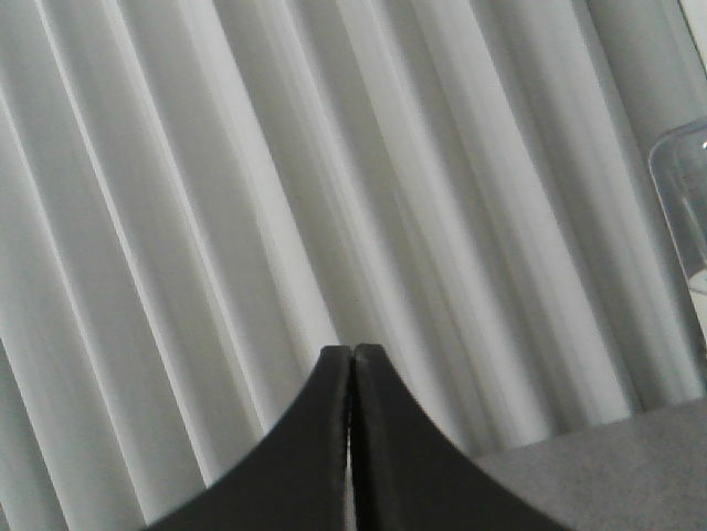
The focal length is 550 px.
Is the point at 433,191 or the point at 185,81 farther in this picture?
the point at 185,81

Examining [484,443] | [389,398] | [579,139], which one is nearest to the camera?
[389,398]

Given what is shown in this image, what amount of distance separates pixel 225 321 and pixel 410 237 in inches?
12.68

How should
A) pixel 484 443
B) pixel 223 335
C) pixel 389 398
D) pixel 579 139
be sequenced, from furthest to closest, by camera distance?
1. pixel 223 335
2. pixel 484 443
3. pixel 579 139
4. pixel 389 398

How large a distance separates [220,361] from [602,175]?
67.3cm

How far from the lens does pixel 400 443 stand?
79mm

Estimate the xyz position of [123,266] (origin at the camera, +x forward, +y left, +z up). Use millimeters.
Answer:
(944, 393, -26)

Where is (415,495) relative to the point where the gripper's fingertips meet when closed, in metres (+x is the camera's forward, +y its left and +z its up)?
(-0.055, -0.007, 0.001)

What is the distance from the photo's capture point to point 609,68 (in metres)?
0.770

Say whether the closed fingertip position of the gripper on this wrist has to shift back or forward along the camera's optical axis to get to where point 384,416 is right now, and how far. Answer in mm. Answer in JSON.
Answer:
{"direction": "back", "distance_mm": 34}

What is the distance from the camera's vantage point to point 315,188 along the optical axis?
868 millimetres

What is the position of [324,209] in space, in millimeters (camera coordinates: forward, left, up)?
(869, 47, 65)

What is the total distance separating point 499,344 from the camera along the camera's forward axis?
0.821 metres

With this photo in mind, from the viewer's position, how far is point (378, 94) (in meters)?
0.832

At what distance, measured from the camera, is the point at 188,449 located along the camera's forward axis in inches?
38.29

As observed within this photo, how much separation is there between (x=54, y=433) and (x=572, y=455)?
0.846 m

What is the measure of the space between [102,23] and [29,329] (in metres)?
0.535

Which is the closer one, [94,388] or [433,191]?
[433,191]

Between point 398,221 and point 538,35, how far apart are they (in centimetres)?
32.9

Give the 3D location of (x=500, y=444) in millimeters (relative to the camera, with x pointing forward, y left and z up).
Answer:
(844, -224, -295)

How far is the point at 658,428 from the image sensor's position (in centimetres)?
71.7

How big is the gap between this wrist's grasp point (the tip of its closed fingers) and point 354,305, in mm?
760

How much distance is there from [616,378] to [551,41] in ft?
1.607

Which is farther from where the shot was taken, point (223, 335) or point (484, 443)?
point (223, 335)

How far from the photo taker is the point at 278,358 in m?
0.910

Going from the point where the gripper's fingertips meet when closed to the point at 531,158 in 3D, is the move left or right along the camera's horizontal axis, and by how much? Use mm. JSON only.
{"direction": "right", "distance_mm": 251}

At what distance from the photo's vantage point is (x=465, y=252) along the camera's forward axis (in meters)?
0.812
